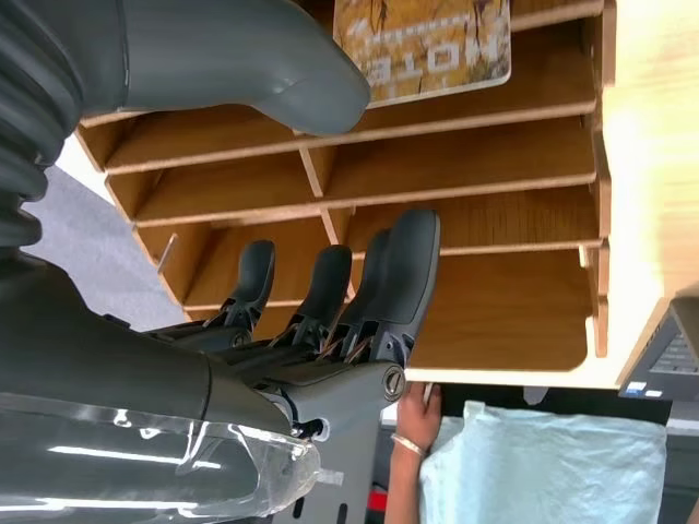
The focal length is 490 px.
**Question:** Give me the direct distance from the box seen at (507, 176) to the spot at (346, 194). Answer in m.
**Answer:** 0.058

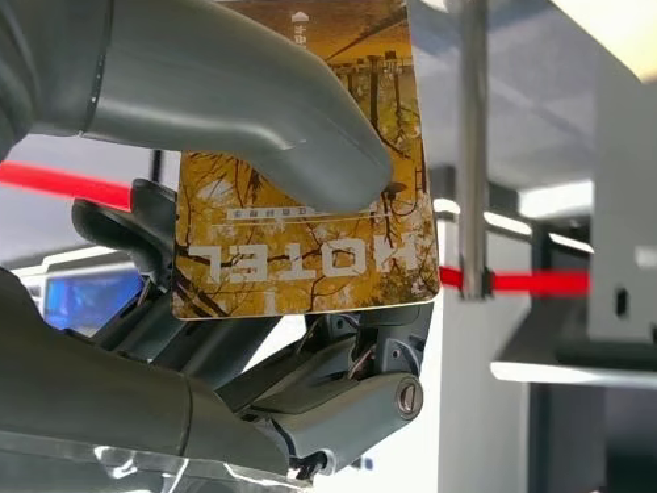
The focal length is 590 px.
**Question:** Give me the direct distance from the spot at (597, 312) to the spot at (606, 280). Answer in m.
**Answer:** 0.051

